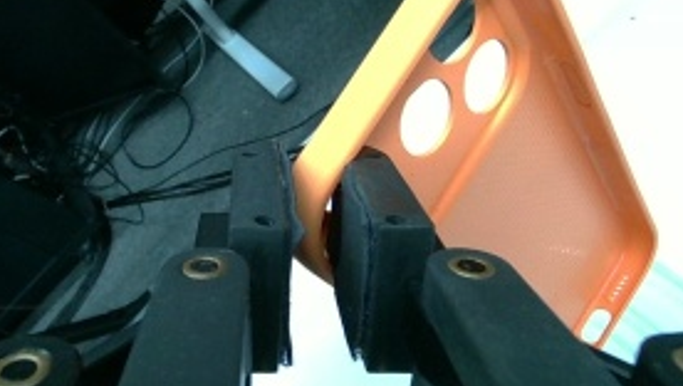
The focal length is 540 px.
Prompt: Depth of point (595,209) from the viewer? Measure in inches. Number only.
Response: 8.4

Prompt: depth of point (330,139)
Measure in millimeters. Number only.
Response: 113

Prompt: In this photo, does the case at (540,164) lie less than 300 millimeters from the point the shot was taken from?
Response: Yes.

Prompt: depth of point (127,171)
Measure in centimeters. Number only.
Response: 155.4

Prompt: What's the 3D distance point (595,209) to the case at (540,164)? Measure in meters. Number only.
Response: 0.041

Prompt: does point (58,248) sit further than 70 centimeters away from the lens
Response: Yes.

